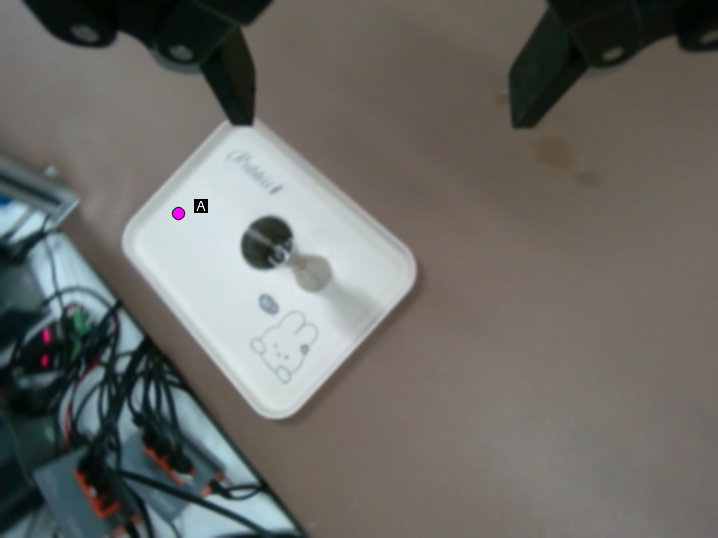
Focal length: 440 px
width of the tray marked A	224mm
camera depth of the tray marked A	521mm
